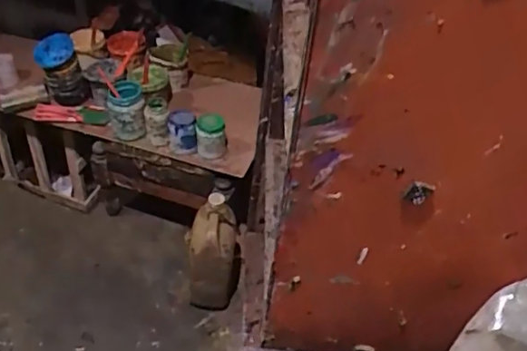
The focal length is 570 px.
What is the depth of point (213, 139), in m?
1.71
